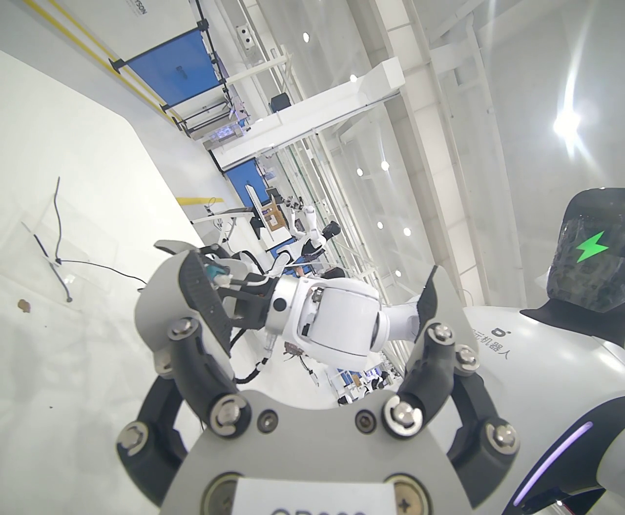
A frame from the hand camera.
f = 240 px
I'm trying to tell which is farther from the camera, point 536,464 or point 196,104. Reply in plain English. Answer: Looks like point 196,104.
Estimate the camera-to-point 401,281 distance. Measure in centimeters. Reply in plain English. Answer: Close to 635 cm.
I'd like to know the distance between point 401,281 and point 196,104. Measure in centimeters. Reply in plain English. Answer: 600 cm or so.
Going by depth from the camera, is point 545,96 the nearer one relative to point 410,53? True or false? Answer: True.
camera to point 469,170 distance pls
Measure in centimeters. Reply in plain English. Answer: Roughly 338 cm.
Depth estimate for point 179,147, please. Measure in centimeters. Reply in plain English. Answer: Point 179,147 sits about 354 cm away.
